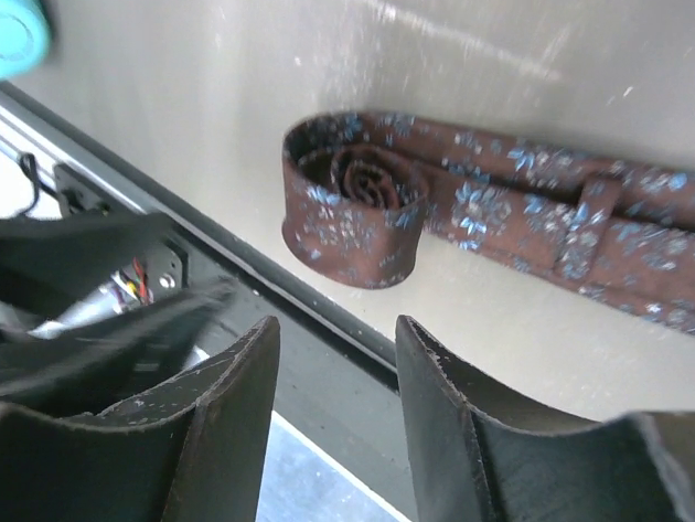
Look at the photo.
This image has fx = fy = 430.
What's the distance from my viewpoint to the surface at x=445, y=215 (inches)? -> 8.7
Is the surface at x=564, y=40 less than 3.3 inches from the camera? (yes/no) -> No.
Estimate the camera's range to the surface at x=273, y=456. Report lengths in inches. -> 17.4
depth from camera for the surface at x=216, y=208
Report lengths in inches. -> 13.4
what depth is the surface at x=153, y=339 at
Report lengths in inches. -> 6.7
